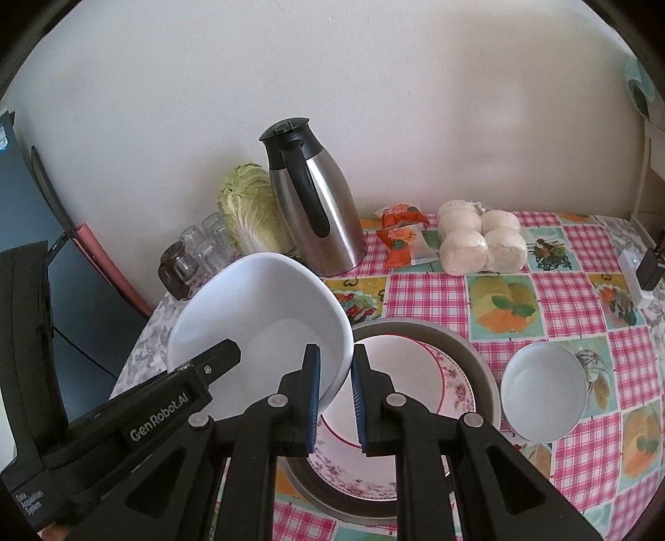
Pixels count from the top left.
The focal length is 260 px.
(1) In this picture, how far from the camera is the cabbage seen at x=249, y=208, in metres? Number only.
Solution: 0.424
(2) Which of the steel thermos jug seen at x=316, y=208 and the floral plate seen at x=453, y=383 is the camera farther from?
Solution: steel thermos jug
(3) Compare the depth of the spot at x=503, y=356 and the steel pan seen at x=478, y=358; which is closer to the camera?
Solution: steel pan seen at x=478, y=358
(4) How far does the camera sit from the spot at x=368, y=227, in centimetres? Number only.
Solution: 53.3
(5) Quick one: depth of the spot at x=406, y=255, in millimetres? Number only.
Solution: 398
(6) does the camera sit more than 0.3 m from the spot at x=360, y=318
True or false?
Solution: true
